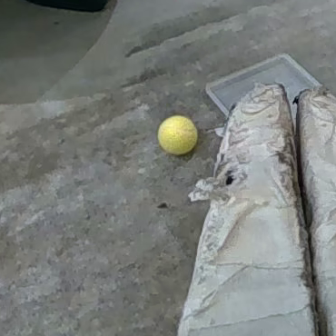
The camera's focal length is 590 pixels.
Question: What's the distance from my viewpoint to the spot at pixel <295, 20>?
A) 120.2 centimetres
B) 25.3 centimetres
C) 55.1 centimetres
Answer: A)

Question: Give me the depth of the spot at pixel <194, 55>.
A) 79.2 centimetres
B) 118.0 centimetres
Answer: B)

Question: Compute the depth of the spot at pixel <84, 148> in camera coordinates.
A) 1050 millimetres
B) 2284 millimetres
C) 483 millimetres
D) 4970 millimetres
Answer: A)

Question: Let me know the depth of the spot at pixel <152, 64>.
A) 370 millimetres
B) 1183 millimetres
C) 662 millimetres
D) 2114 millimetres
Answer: B)

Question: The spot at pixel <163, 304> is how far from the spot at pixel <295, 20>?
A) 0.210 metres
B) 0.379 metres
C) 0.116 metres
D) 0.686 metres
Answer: D)

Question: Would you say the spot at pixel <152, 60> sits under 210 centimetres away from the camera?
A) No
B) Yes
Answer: B)

